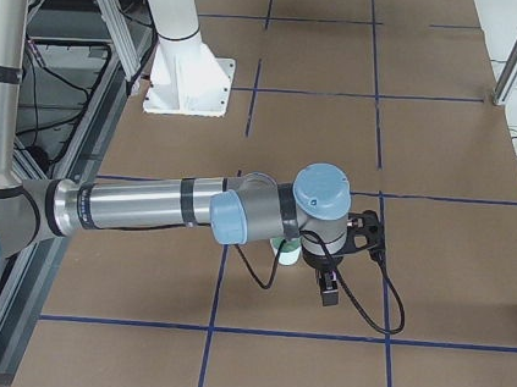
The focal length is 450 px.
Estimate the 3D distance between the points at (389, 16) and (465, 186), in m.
0.821
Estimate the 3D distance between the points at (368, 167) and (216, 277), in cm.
53.1
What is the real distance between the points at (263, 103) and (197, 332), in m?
0.758
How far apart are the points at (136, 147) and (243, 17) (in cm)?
70.8
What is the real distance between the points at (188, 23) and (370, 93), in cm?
60.2
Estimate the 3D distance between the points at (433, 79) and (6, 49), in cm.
128.0
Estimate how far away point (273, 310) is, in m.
1.050
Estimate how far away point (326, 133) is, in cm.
137.1
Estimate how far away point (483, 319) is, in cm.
103.7
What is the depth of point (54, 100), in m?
2.491
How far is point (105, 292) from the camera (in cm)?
107.3
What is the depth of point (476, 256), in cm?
112.9
